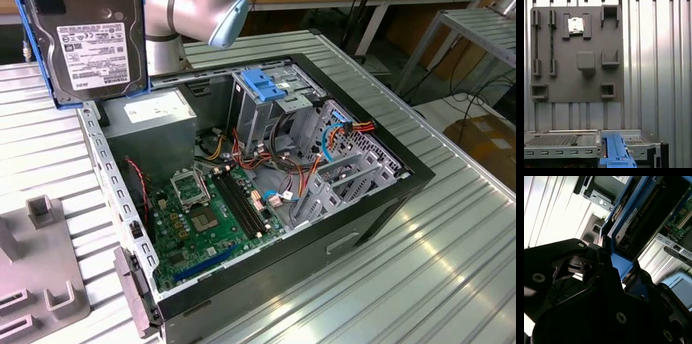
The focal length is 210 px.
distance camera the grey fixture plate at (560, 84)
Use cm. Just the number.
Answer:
47.4
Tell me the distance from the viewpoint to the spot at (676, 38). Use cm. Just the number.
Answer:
49.9
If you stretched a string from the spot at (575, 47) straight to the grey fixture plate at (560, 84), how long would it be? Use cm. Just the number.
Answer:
9.0
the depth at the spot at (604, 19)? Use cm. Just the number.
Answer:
48.7
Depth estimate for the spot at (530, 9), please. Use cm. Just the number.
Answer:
49.0
